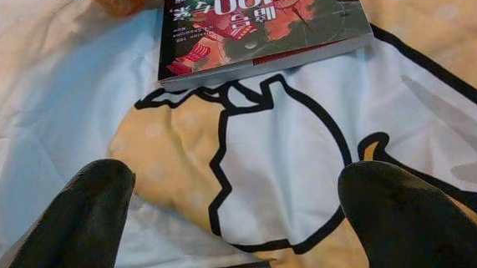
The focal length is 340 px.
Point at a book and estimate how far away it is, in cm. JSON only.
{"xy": [249, 12], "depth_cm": 24.6}
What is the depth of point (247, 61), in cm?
22.6
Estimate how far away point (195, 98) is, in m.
0.229
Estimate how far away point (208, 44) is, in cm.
24.3
